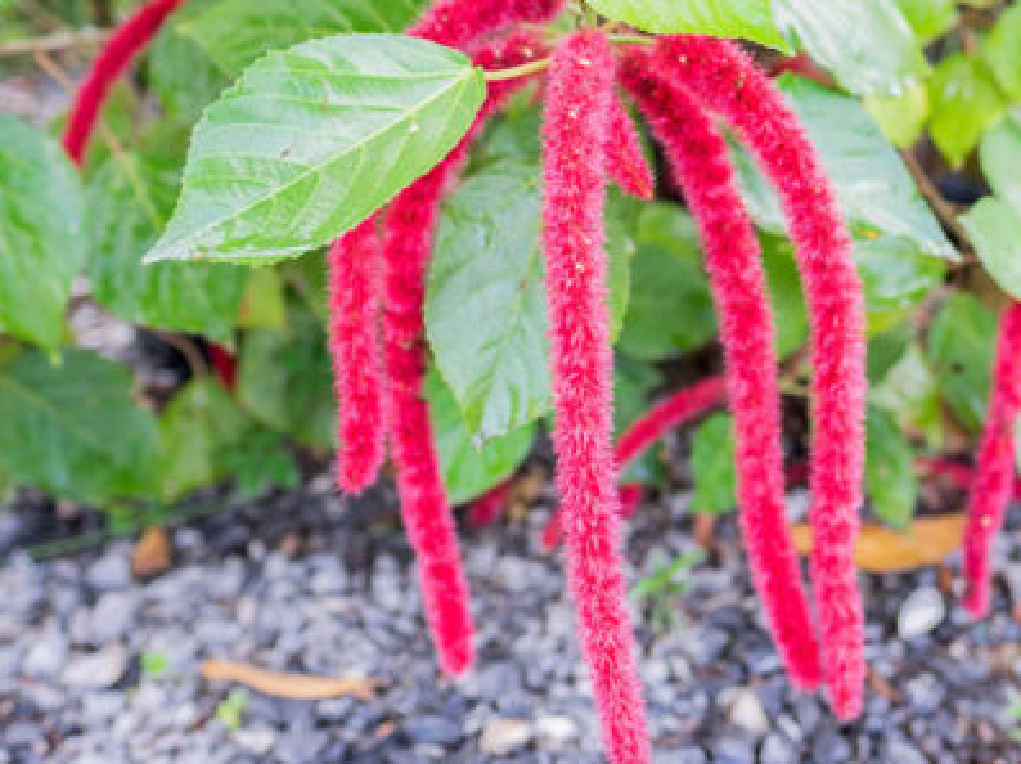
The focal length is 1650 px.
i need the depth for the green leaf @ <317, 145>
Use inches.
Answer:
about 22.3 in
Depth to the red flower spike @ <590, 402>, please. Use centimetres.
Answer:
about 54.1 cm
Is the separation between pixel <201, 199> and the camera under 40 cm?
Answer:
no
